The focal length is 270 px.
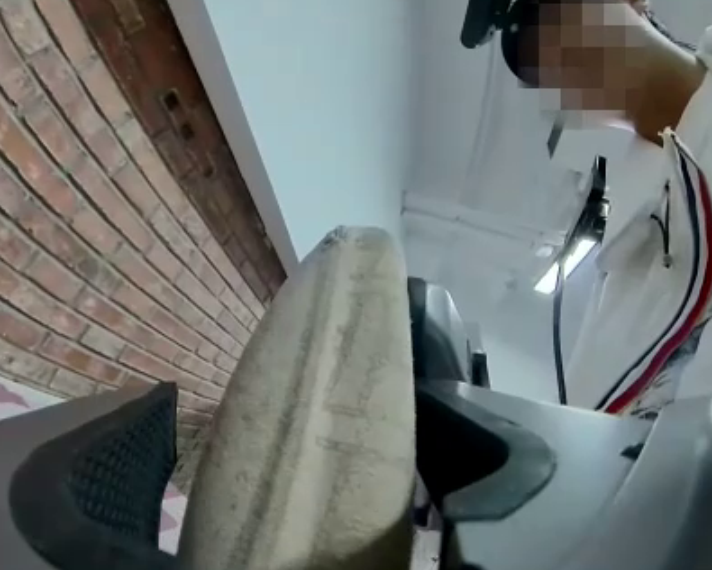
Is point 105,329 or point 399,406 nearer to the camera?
point 399,406

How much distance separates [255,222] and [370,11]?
0.87 m

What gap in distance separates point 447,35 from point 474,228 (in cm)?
158.2

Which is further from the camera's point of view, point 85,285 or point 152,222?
point 152,222

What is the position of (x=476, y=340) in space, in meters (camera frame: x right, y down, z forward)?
(0.088, 0.040, 0.199)

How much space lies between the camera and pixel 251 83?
0.42 meters

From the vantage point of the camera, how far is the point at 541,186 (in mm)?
1817

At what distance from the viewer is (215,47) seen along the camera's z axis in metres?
0.32

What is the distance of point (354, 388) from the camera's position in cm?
6.9

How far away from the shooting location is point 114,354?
0.47 metres

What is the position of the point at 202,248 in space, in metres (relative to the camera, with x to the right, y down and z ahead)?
(-0.393, -0.091, 0.625)

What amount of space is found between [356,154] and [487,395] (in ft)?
3.53

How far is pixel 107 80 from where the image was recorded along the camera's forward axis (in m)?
0.26

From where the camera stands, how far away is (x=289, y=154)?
2.026ft

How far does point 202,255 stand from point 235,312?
28.5cm

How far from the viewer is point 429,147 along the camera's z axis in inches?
76.14

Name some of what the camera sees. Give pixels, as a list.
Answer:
- glasses case (319,399)

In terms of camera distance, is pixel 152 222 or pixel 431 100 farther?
pixel 431 100
